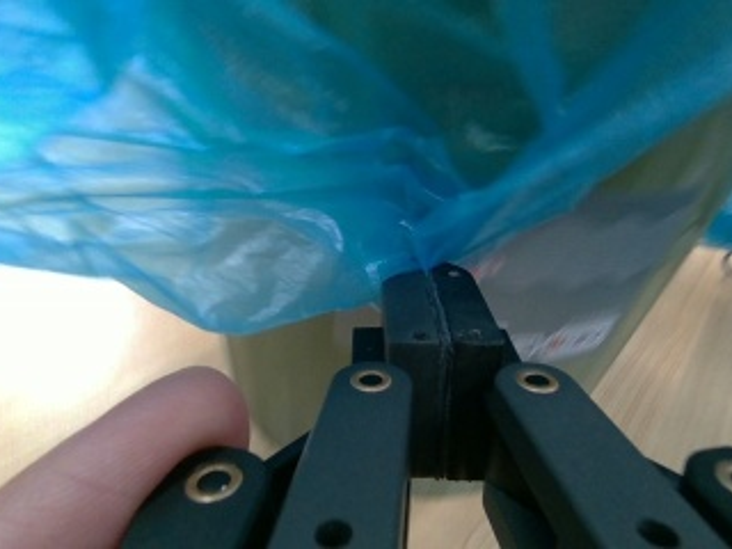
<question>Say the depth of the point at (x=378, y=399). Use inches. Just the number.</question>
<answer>2.7</answer>
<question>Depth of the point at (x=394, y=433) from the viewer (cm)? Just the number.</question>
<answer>6.2</answer>
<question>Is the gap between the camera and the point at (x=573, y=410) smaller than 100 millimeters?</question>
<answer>Yes.</answer>
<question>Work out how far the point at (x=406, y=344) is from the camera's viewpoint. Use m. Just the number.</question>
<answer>0.081</answer>
